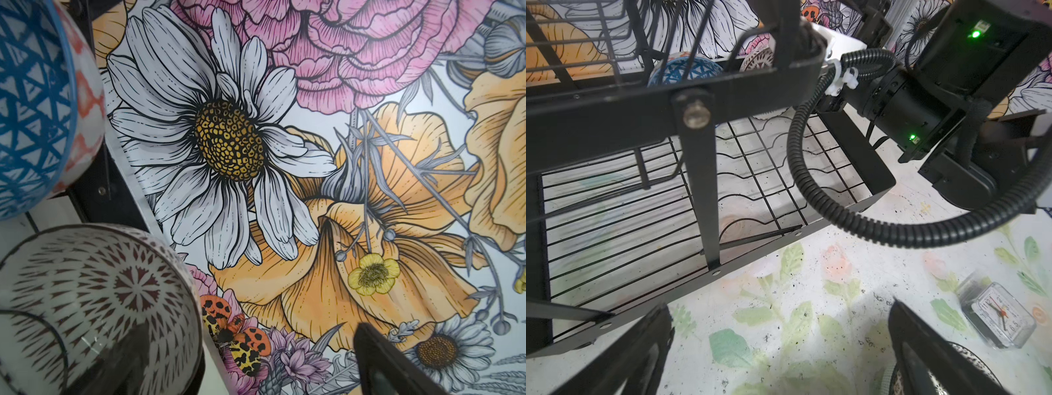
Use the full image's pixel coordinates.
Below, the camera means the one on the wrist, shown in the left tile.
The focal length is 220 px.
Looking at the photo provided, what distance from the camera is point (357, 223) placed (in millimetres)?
290

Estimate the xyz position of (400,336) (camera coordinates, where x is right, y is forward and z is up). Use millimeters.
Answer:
(194, 314, -184)

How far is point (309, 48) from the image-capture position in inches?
10.26

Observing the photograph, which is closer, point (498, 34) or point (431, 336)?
point (498, 34)

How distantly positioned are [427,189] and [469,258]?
0.335ft

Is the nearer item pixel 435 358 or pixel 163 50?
pixel 163 50

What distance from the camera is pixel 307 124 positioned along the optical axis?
0.899ft

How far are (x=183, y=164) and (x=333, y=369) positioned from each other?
0.362 metres

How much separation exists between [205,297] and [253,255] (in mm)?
104

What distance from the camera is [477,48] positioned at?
25.1 cm

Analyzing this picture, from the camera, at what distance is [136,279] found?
0.505ft

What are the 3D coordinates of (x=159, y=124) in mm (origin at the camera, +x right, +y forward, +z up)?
(-138, 290, 90)

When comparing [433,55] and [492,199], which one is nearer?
[433,55]

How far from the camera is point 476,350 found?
1.015 feet

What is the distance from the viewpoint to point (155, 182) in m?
0.305

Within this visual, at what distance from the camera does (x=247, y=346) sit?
34.0cm

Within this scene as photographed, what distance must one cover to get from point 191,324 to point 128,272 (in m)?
0.062
